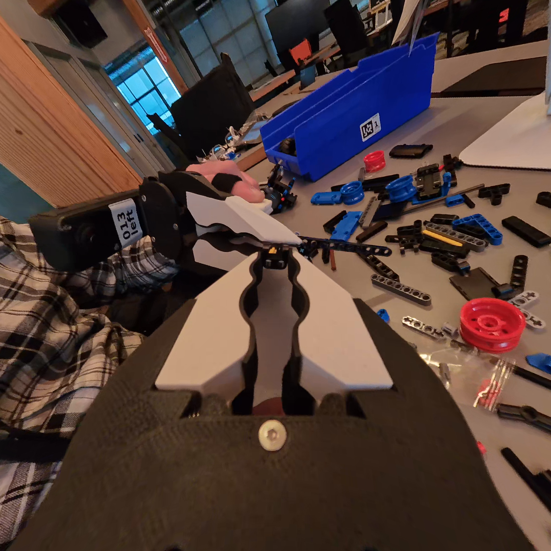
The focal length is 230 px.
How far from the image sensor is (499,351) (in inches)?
5.77

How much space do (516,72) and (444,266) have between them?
448 mm

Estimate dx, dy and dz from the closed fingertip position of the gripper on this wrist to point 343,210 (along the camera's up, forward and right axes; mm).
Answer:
(81, 188, 100)

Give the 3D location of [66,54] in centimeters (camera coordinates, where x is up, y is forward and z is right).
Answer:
(336.1, 352.3, -319.1)

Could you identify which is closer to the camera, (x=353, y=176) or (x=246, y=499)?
(x=246, y=499)

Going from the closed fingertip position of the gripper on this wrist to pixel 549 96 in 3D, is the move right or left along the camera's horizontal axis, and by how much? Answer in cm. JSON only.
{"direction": "right", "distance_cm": 30.9}

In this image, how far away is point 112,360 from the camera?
25.8 centimetres

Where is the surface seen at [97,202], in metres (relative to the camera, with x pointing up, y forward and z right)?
(0.058, 0.183, -0.141)

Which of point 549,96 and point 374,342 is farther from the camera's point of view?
point 549,96

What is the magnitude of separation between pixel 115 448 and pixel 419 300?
0.690 feet

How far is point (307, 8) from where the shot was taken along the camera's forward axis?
4518 millimetres

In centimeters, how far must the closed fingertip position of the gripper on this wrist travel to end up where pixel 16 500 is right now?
24.9

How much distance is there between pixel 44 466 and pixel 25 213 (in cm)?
363.4

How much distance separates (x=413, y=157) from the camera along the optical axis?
1.144 ft

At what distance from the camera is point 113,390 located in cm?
6.1

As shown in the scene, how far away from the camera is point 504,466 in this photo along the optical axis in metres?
0.12

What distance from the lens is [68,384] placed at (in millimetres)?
220

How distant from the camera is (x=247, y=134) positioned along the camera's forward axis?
0.81 m

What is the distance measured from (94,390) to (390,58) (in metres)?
0.72

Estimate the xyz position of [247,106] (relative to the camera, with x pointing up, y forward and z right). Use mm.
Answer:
(745, 1019, -122)

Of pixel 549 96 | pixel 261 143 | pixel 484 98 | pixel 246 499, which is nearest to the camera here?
pixel 246 499

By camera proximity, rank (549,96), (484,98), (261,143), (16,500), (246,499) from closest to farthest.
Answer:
(246,499)
(16,500)
(549,96)
(484,98)
(261,143)

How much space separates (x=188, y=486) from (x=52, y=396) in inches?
10.06

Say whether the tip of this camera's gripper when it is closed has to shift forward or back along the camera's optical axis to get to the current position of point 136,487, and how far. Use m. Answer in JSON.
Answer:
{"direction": "back", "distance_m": 0.110}

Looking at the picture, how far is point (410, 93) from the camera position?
0.41 metres

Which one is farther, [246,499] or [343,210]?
[343,210]

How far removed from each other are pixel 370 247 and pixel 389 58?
0.52 metres
